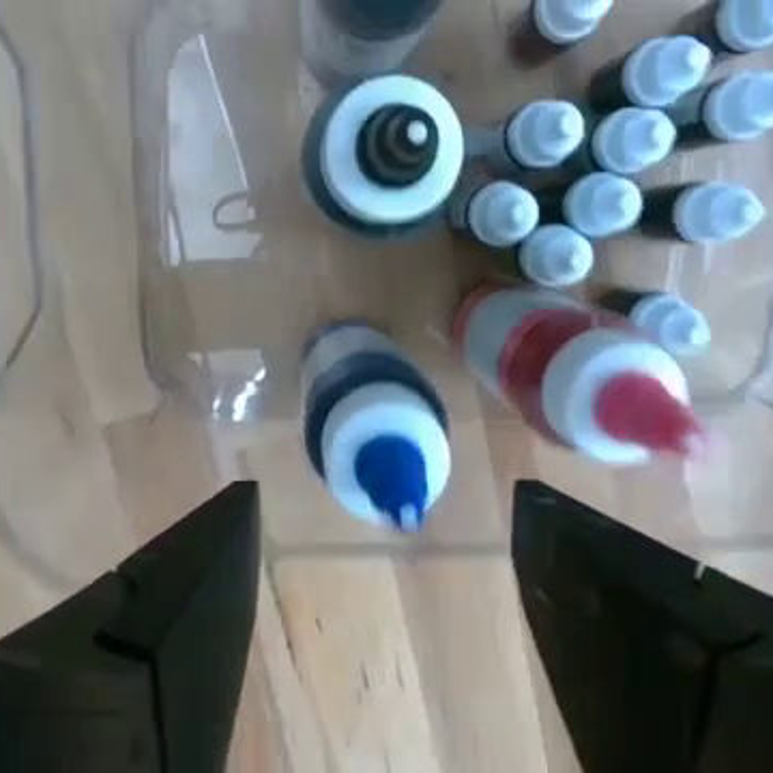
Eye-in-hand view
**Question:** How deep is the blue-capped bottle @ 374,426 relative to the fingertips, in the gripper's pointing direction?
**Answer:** 0.040 metres

